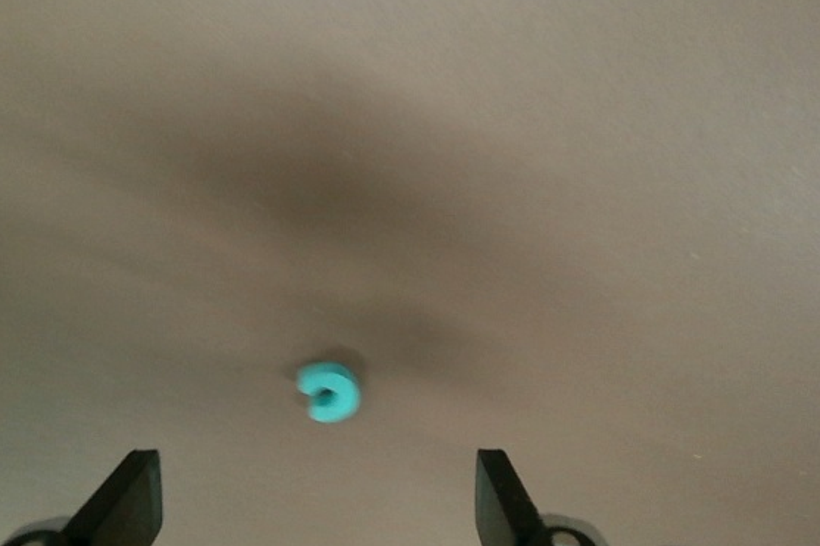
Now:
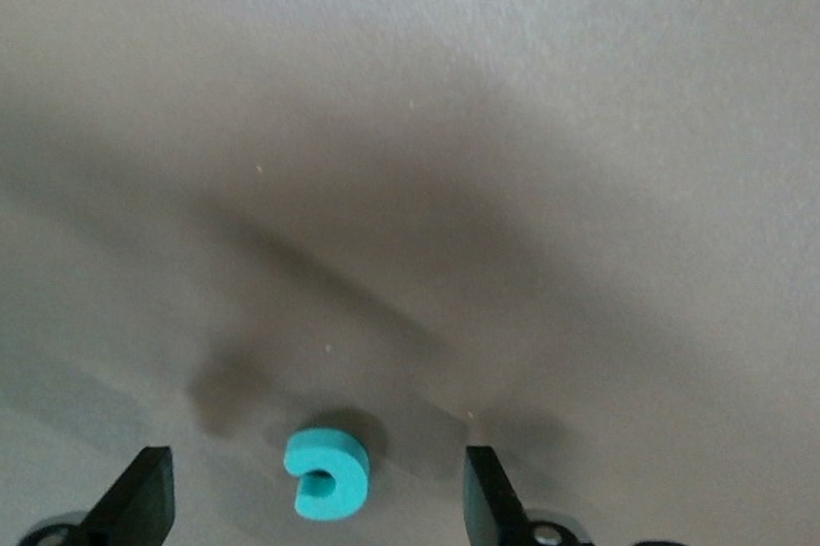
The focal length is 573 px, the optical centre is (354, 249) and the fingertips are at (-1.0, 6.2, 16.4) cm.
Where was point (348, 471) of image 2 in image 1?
[346, 387]
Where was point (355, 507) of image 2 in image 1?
[353, 410]
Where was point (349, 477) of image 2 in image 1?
[347, 391]
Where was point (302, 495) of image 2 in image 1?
[315, 406]
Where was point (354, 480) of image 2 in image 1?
[350, 392]
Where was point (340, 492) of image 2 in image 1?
[341, 401]
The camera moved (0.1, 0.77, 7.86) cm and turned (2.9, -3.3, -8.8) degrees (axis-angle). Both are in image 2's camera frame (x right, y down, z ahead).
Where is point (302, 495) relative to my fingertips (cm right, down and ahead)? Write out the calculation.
Same point in image 1: (315, 406)
Lens distortion: small
Without the rotation = (315, 406) rotated by (-2.9, 3.3, 8.8) degrees = (322, 432)
Parallax in y = 432 − 495 = -63 px
Pixels from centre = 432 − 249 = 183 px
Depth = (focal length × move down − pixels from centre × move ahead) ÷ parallax = (573 × 0.77 − 183 × 7.86) ÷ (-63) = (441.21 − 1438.38) ÷ (-63) = -997.17 ÷ (-63) = 15.8 cm
Right of the camera = (x − centre x) × depth ÷ focal length = (302 − 354) × 15.8 ÷ 573 = -1.4 cm
Down from the camera = (y − centre y) × depth ÷ focal length = (495 − 249) × 15.8 ÷ 573 = 6.8 cm
From the fingertips = (right, down, depth) − fingertips = (-1.4, 6.8, 15.8) − (-1.0, 6.2, 16.4) = (-0.4, 0.6, -0.6) cm
Between the fingers? yes
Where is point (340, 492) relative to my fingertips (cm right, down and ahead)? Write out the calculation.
Same point in image 1: (341, 401)
Lens distortion: small
Without the rotation = (341, 401) rotated by (-2.9, 3.3, 8.8) degrees = (348, 431)
Parallax in y = 431 − 492 = -61 px
Pixels from centre = 431 − 249 = 182 px
Depth = (focal length × move down − pixels from centre × move ahead) ÷ parallax = (573 × 0.77 − 182 × 7.86) ÷ (-61) = (441.21 − 1430.52) ÷ (-61) = -989.31 ÷ (-61) = 16.2 cm
Right of the camera = (x − centre x) × depth ÷ focal length = (340 − 354) × 16.2 ÷ 573 = -0.4 cm
Down from the camera = (y − centre y) × depth ÷ focal length = (492 − 249) × 16.2 ÷ 573 = 6.9 cm
From the fingertips = (right, down, depth) − fingertips = (-0.4, 6.9, 16.2) − (-1.0, 6.2, 16.4) = (0.6, 0.7, -0.2) cm
Between the fingers? yes
